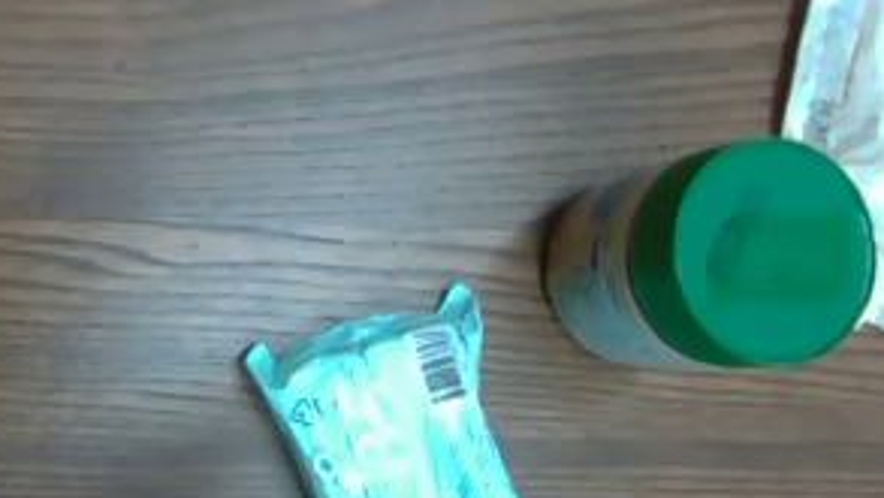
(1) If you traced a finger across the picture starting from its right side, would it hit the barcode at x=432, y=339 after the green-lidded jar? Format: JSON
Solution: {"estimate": "yes"}
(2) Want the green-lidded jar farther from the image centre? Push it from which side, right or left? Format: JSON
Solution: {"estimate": "left"}
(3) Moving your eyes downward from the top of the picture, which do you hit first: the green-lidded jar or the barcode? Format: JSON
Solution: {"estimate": "the green-lidded jar"}
